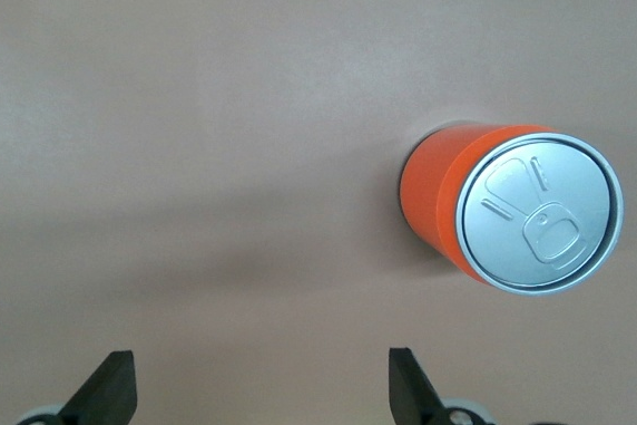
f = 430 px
**Question:** Determine the displacement, expressed in the gripper frame, that brings the fingertips to the can at (519, 202).
Options: right 24 centimetres, down 2 centimetres, forward 26 centimetres | left 24 centimetres, up 2 centimetres, forward 26 centimetres | left 24 centimetres, down 2 centimetres, forward 26 centimetres | right 24 centimetres, up 2 centimetres, forward 26 centimetres
**Answer:** right 24 centimetres, up 2 centimetres, forward 26 centimetres

